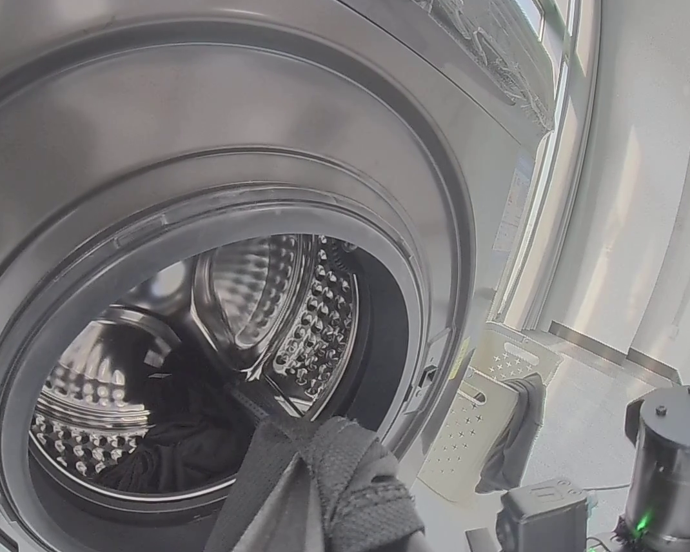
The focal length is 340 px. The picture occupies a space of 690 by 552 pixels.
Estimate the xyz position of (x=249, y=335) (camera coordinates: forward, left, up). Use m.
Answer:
(0.541, 0.159, -0.100)

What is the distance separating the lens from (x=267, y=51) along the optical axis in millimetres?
119

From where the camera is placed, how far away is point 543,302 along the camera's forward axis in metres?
2.13

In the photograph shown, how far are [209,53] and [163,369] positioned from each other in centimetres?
48.3

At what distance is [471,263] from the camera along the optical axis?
30.5 cm

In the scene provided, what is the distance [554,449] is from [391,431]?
101.4 centimetres

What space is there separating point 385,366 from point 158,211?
9.73 inches

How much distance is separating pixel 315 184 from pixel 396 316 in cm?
14.9

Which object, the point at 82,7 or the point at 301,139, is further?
the point at 301,139

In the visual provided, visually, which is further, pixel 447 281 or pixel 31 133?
pixel 447 281

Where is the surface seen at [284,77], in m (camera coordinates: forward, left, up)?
(0.130, 0.025, 0.086)

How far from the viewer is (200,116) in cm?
11.5

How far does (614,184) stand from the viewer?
1.75m

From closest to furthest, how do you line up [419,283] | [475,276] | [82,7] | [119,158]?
[82,7] < [119,158] < [419,283] < [475,276]

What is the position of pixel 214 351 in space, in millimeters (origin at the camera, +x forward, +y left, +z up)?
(497, 204, -120)

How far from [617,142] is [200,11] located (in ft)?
8.27

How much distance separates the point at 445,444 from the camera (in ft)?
2.31

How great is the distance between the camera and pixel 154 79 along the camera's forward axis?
0.10m

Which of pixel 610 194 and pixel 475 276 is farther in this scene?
pixel 610 194

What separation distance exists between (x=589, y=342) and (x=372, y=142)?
2.49 m

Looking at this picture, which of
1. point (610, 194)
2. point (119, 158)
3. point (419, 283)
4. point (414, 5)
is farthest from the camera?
point (610, 194)

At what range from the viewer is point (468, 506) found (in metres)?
0.70

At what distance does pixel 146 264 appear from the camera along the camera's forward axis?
0.390ft
